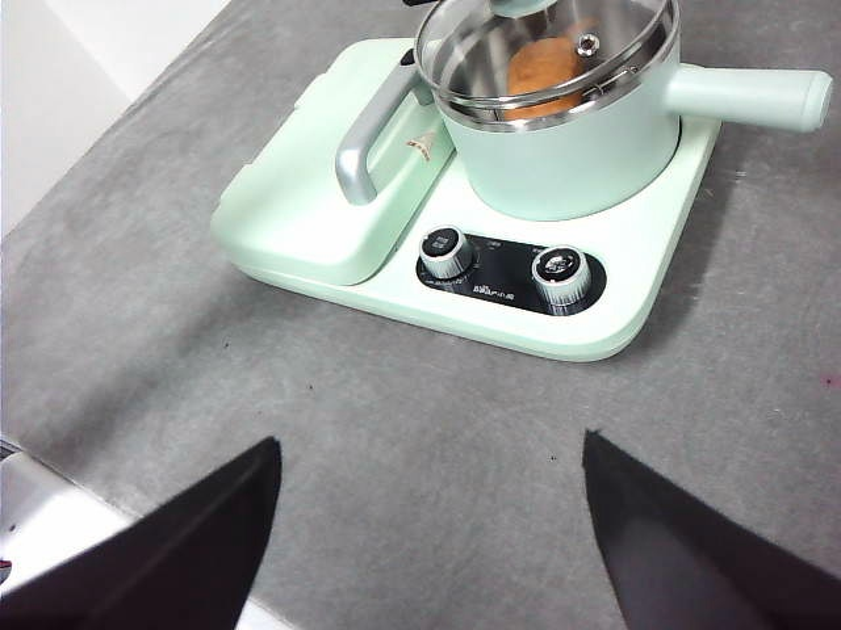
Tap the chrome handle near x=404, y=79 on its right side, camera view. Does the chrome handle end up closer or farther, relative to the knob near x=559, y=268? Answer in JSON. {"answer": "farther"}
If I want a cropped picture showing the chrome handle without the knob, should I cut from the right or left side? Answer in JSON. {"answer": "right"}
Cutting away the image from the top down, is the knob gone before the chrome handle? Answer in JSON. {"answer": "no"}
